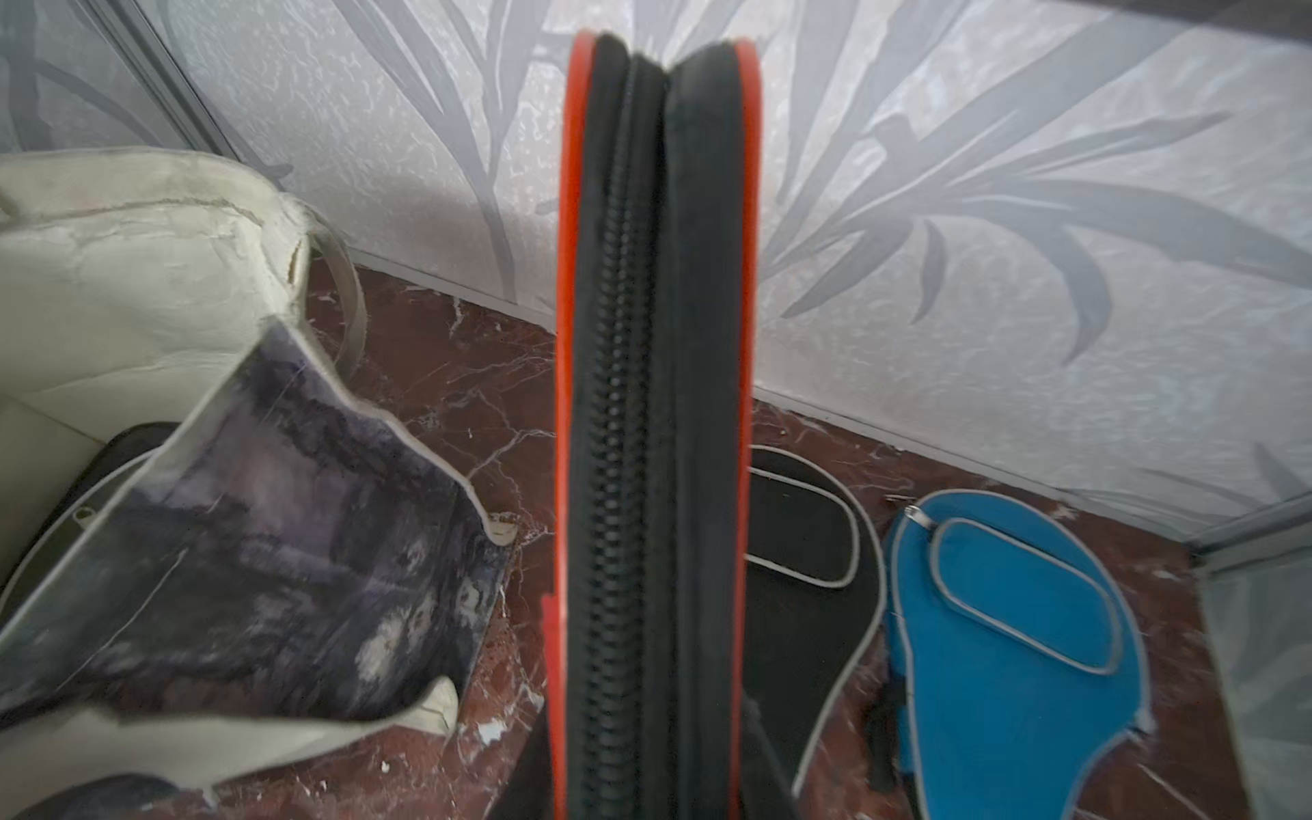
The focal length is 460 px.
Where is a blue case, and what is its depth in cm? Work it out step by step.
Location: (1015, 625)
Endpoints: (890, 654), (1145, 654)
Span in the image = 1145 - 890 = 255 px
Physical span ≈ 20.2 cm
Depth = focal length × physical span / span in the image = 460 × 20.2 / 255 = 36.4 cm
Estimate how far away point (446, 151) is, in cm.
47.4
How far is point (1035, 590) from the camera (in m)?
0.39
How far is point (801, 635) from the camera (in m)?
0.36
